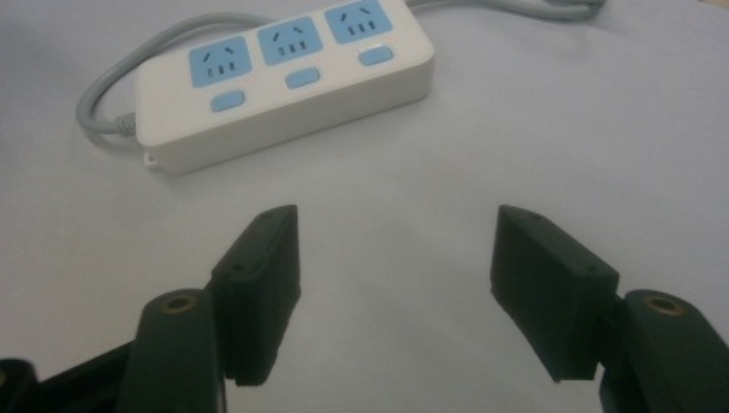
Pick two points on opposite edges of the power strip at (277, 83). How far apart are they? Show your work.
Physical size: about 16.5 cm
Opposite edges: (136, 124), (428, 40)
Apparent size = sqrt((428 - 136)^2 + (124 - 40)^2) = 304 px
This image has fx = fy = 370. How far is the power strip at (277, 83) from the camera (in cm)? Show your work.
Depth = focal length * physical size / apparent size = 370 * 16.5 / 304 = 20.1 cm
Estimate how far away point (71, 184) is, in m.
0.217
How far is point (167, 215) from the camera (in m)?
0.201
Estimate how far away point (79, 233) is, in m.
0.201
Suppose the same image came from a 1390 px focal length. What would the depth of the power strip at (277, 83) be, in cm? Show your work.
Depth = focal length * physical size / apparent size = 1390 * 16.5 / 304 = 75.4 cm
